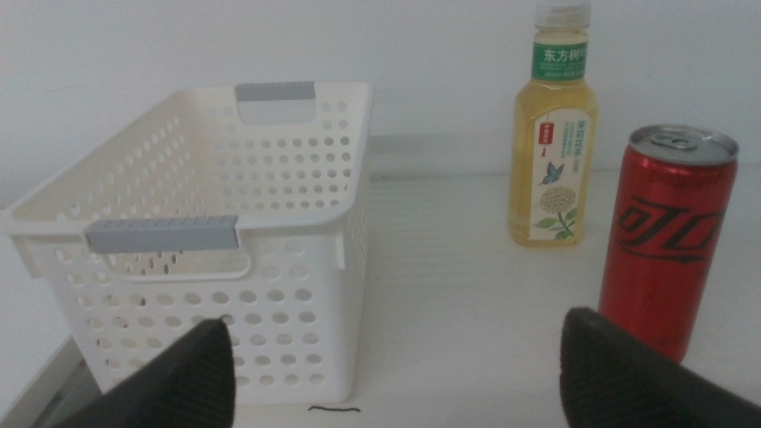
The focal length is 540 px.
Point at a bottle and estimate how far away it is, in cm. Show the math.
Location: (555, 101)
Edge pixels: (514, 120), (594, 125)
Size in the image = sqrt((594 - 514)^2 + (125 - 120)^2) = 80 px
Real size ≈ 6.2 cm
Distance = focal length * real size / size in the image = 540 * 6.2 / 80 = 41.9 cm
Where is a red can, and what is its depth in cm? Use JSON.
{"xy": [680, 158], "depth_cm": 28.1}
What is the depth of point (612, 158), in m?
0.623
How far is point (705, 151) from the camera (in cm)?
28.8
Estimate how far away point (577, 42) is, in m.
0.410
